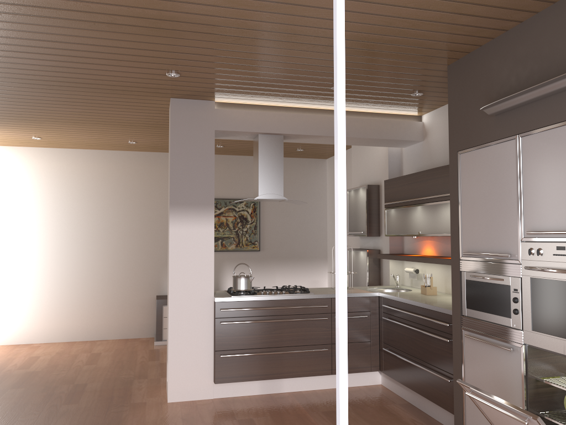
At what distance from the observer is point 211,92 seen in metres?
4.27

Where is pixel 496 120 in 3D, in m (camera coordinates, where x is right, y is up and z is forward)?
(1.35, 0.58, 3.09)

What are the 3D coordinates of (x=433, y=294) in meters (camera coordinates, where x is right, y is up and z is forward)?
(1.39, -0.76, 4.53)

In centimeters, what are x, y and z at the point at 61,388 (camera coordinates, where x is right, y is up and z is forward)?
(-212, -169, 470)

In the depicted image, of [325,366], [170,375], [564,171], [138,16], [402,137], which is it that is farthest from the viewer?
[402,137]

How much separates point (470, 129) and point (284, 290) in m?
2.19

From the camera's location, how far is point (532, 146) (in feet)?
9.20

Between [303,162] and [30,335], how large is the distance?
4654 mm

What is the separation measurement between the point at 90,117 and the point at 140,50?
6.99 feet

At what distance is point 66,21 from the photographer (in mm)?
2862

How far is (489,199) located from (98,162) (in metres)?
5.58

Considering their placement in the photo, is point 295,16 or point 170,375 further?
point 170,375

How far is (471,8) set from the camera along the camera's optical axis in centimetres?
270

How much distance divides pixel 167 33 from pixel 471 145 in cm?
212

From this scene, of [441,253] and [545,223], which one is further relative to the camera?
[441,253]

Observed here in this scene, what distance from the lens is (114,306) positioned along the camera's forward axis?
6988 mm

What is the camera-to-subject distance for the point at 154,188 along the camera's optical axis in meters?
7.21

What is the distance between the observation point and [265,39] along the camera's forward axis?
123 inches

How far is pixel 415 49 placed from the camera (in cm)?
330

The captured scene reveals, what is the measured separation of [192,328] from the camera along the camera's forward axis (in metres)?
4.38

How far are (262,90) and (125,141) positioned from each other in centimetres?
294

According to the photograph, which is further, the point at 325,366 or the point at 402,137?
the point at 402,137

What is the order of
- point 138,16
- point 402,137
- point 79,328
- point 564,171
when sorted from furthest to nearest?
point 79,328 → point 402,137 → point 138,16 → point 564,171
